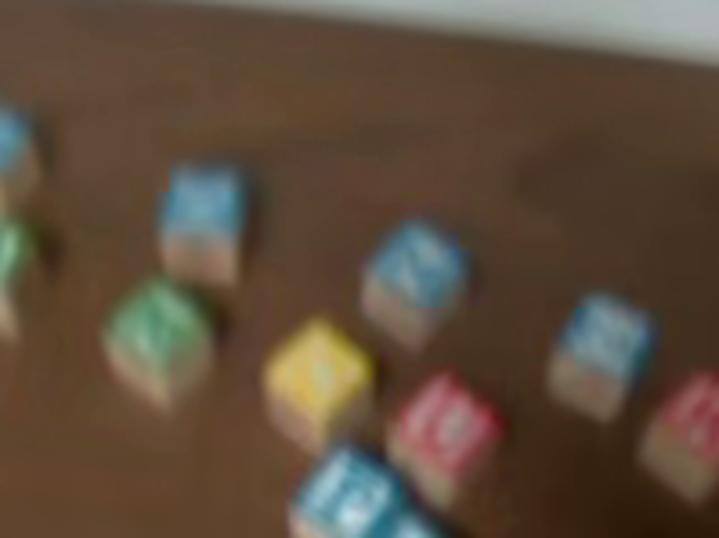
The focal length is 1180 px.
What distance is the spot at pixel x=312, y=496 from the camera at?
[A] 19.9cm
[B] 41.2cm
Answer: B
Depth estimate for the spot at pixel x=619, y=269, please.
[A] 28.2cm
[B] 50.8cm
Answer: B
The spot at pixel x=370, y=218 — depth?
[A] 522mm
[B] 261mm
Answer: A
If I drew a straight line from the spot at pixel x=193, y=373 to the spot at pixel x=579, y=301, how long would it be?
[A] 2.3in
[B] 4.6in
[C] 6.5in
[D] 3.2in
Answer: C
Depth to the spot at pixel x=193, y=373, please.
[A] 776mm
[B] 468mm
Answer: B
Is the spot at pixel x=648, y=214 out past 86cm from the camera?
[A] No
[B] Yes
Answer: A
